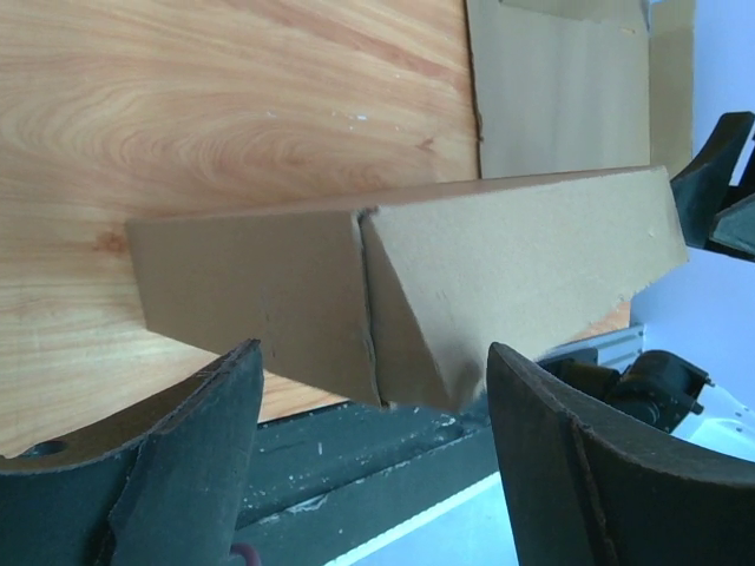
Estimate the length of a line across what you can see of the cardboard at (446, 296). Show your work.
Physical span ≈ 28.1 cm
Edge pixels: (154, 331), (665, 271)
Apparent span = √((665 − 154)² + (331 − 271)²) = 515 px
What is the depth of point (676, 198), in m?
0.347
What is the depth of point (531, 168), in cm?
55.0
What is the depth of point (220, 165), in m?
0.301
